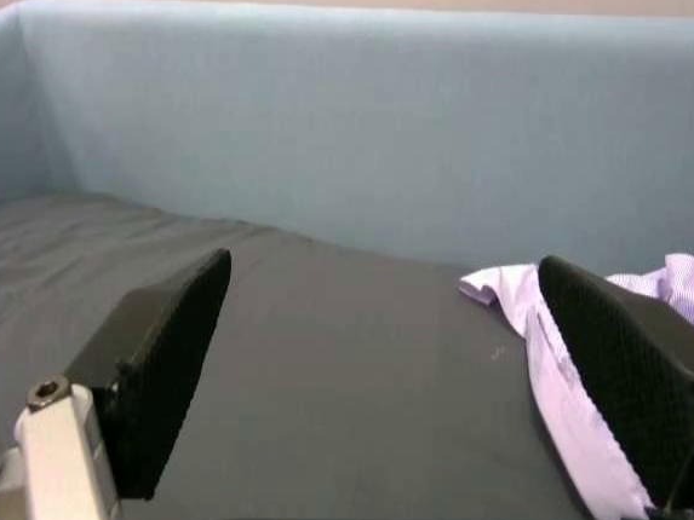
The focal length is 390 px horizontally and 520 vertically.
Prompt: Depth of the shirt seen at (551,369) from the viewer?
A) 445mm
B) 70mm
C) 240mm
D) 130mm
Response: A

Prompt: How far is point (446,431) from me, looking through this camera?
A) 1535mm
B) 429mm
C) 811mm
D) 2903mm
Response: B

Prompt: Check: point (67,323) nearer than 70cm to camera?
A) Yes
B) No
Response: A

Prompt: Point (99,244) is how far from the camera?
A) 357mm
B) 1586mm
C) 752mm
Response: C

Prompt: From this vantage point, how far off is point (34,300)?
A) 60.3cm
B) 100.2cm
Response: A

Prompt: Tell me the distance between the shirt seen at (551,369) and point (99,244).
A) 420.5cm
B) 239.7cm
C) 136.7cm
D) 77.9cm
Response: D

